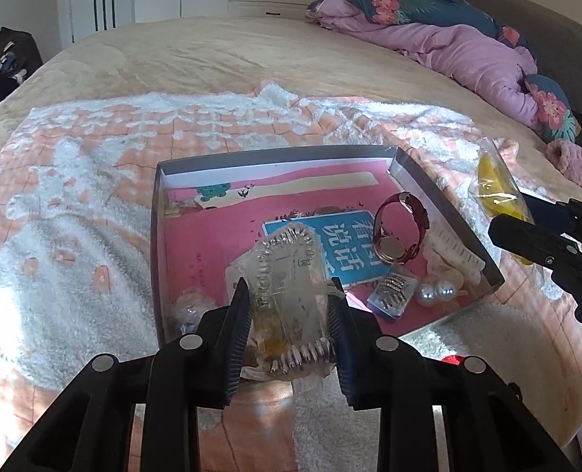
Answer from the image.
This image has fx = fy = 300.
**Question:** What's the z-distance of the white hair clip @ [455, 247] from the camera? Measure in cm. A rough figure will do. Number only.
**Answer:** 26

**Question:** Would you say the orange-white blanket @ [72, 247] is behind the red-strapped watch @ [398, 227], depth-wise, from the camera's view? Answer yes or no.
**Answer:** no

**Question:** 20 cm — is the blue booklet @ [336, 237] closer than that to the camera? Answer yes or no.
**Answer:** no

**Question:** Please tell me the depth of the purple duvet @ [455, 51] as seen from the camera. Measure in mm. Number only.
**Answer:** 855

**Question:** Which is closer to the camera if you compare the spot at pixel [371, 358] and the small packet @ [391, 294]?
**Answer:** spot at pixel [371, 358]

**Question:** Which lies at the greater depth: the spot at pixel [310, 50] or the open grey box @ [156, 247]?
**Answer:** spot at pixel [310, 50]

